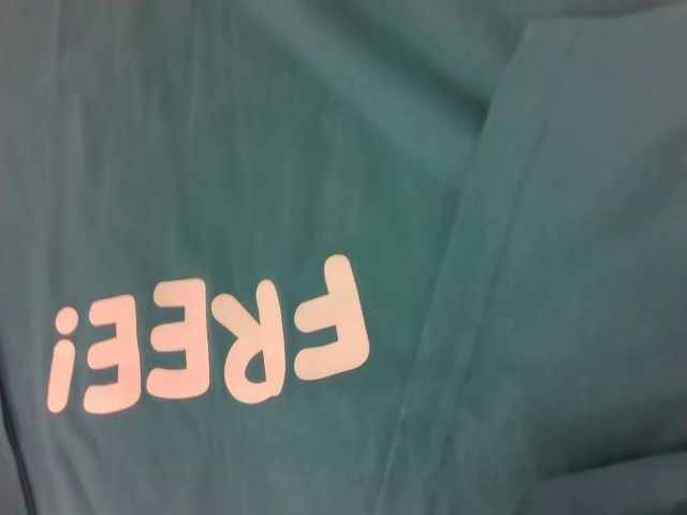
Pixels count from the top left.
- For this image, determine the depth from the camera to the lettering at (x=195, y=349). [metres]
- 0.295 m
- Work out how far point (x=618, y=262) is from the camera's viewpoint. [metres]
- 0.217 m
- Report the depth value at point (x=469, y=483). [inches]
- 9.0 in
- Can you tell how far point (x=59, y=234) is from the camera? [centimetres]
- 34.7 cm
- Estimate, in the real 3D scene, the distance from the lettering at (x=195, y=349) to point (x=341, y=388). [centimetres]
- 7.6 cm
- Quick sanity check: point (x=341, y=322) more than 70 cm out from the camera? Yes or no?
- No
